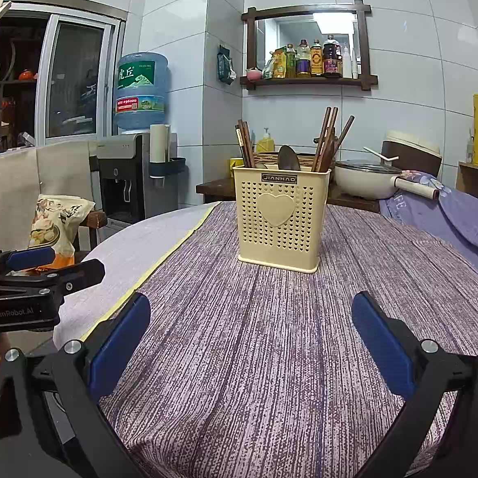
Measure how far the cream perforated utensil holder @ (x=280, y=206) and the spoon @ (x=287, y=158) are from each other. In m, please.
About 0.088 m.
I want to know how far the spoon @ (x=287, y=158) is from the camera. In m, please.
About 0.396 m.
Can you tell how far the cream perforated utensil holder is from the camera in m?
About 0.363 m.
